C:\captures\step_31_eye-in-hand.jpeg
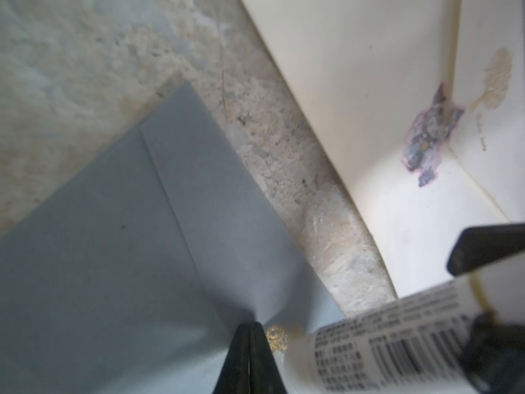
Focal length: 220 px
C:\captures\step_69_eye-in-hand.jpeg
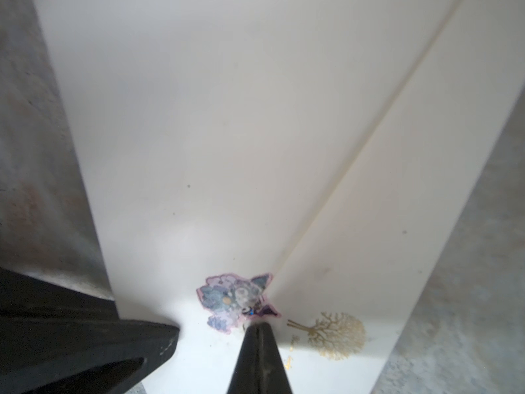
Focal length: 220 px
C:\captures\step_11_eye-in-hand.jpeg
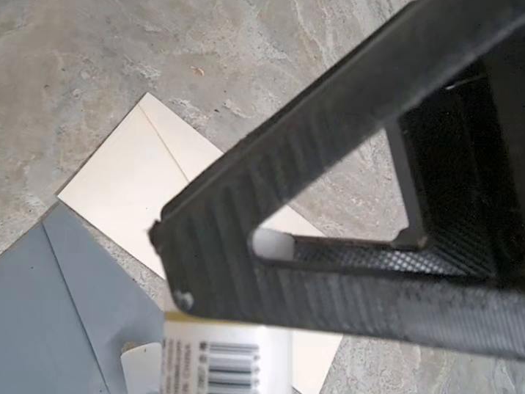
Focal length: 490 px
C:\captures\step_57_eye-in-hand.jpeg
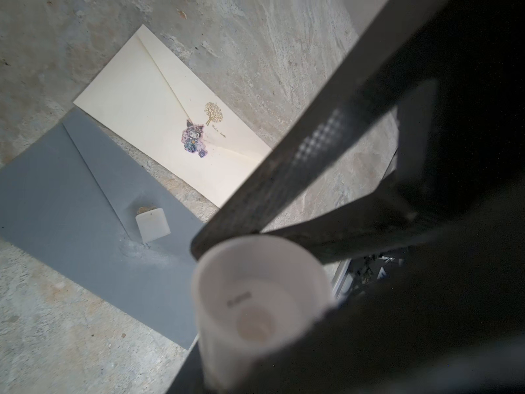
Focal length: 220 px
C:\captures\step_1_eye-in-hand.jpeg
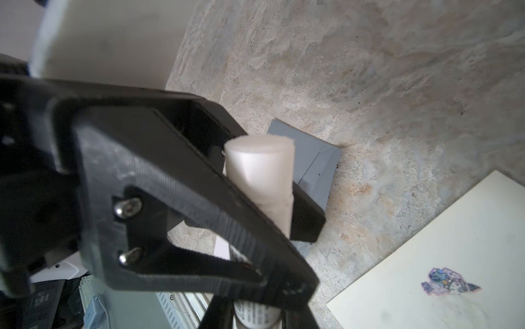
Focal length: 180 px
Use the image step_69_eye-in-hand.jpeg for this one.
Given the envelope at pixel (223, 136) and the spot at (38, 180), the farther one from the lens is the spot at (38, 180).
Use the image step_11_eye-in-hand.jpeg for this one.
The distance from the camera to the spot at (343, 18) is 509 millimetres.
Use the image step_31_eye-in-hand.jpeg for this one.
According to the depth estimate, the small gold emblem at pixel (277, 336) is 100 millimetres from the camera.
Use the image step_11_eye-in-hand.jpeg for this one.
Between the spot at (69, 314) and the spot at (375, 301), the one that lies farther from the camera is the spot at (69, 314).
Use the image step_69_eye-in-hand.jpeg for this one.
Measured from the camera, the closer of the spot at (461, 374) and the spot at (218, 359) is the spot at (461, 374).
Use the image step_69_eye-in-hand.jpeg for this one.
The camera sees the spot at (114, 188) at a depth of 86 millimetres.
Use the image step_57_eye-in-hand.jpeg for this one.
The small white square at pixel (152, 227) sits 213 millimetres from the camera.
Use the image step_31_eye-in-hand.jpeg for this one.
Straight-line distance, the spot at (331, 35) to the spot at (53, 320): 124 millimetres.
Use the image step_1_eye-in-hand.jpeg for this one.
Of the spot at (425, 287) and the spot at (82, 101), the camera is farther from the spot at (425, 287).
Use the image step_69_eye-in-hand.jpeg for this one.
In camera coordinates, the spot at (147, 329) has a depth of 89 millimetres.
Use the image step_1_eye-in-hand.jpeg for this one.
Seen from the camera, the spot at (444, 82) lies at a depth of 197 millimetres.
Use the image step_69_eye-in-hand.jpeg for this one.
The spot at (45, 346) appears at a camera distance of 57 millimetres.
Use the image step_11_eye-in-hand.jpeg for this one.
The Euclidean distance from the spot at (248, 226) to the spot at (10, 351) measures 254 millimetres.
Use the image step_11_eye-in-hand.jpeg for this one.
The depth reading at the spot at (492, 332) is 79 millimetres.
